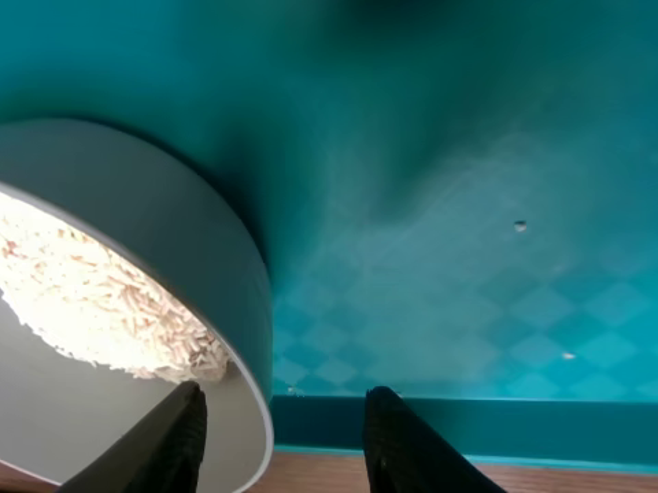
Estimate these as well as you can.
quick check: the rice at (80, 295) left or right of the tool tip left
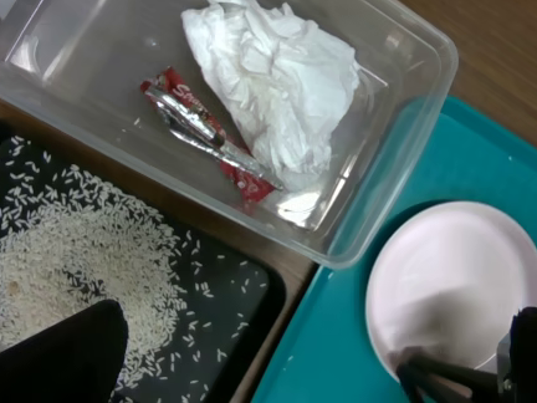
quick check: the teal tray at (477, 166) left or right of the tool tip right
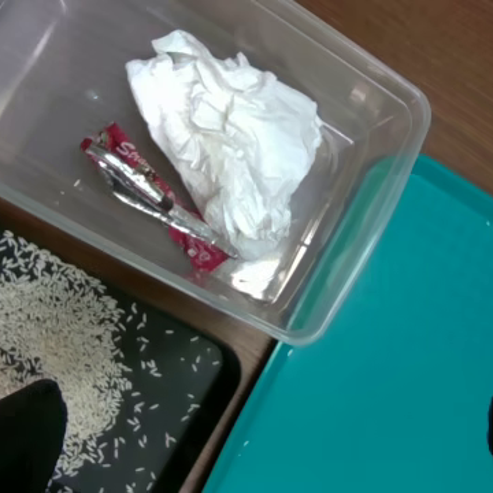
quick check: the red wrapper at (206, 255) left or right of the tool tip left
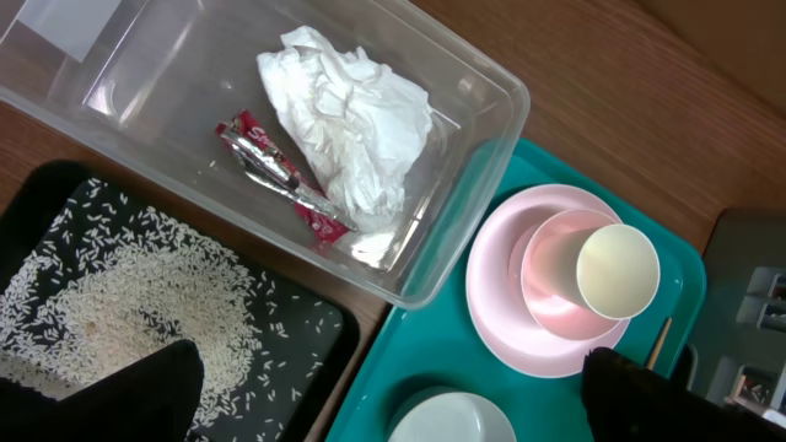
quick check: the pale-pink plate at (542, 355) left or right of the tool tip right
